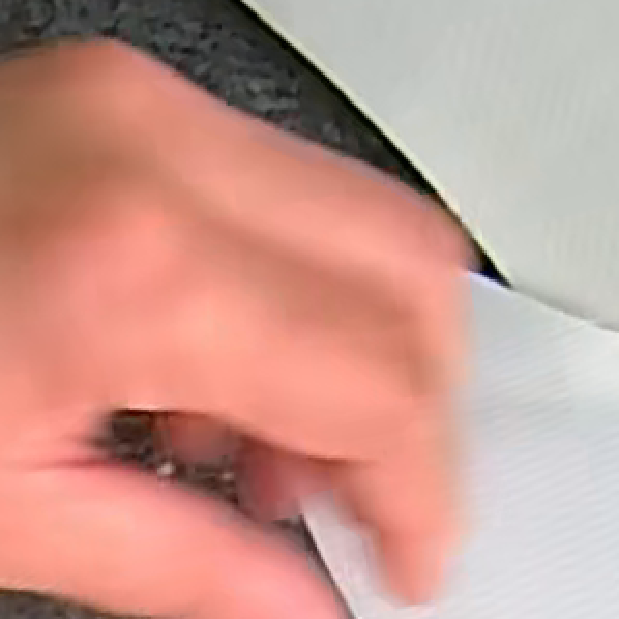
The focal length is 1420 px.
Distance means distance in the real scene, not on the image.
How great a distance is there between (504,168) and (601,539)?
69 millimetres

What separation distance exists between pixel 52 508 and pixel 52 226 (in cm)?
4.7

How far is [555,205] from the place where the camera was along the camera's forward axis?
0.867 ft

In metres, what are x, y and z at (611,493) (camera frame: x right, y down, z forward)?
(0.053, 0.032, 0.253)

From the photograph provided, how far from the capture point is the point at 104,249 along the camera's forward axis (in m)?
0.165

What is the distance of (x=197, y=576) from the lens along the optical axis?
207 millimetres

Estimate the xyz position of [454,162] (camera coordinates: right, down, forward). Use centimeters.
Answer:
(2.7, -2.8, 26.9)

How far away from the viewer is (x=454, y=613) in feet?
0.836

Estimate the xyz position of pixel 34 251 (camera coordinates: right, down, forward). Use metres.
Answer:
(-0.032, -0.007, 0.166)

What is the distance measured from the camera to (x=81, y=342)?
16.8 centimetres

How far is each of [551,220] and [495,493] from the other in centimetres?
5.1

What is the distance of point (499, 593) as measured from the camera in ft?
0.833

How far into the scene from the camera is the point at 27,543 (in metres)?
0.197

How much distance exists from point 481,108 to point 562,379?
0.053m

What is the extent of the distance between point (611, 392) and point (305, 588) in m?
0.073

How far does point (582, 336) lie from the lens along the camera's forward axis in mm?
256

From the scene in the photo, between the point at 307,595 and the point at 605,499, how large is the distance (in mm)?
67

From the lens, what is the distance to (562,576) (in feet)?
0.830
